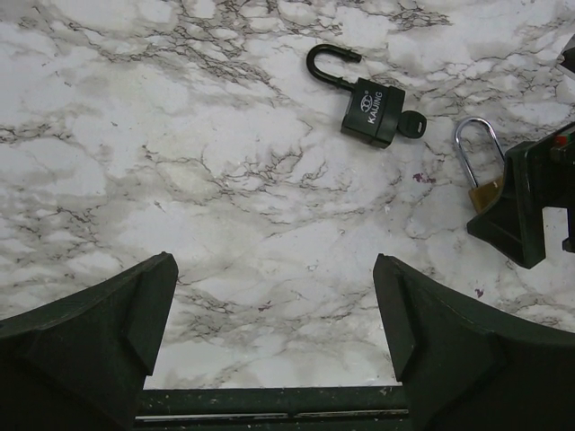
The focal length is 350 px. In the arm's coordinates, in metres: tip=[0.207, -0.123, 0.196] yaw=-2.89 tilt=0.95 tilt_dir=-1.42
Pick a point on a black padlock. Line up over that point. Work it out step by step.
Black padlock: at (374, 117)
Where the gripper would land: (254, 254)
Offset right in the image: about 0.107 m
Offset up in the image: about 0.126 m
Image right, in the arm's axes = (cos(yaw), sin(yaw)) = (cos(-2.89), sin(-2.89)) = (-0.969, -0.249)
Image up, in the arm's axes = (-sin(yaw), cos(yaw)) = (0.249, -0.969)
Move = offset right * image right + offset up * image up = 0.107 * (-0.969, -0.249) + 0.126 * (0.249, -0.969) = (-0.072, -0.149) m
New position = tip + move = (0.207, -0.123) + (-0.072, -0.149) = (0.135, -0.272) m
Distance to move = sqrt((-0.072)^2 + (-0.149)^2) = 0.165 m
Lined up before moving (within 0.02 m)? 0.165 >= 0.02, so no
